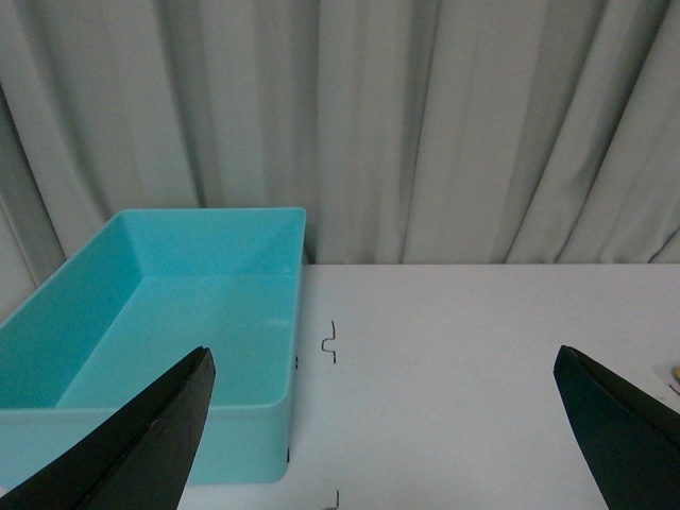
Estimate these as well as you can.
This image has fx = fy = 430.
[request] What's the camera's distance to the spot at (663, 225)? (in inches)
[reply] 22.2 in.
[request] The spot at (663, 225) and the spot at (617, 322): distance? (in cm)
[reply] 15.7 cm.
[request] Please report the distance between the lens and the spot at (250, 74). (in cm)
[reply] 44.5 cm.
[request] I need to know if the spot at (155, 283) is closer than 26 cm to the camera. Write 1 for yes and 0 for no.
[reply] 0
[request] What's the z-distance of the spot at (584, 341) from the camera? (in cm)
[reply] 48.9 cm.
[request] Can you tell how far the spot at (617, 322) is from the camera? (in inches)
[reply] 20.6 in.
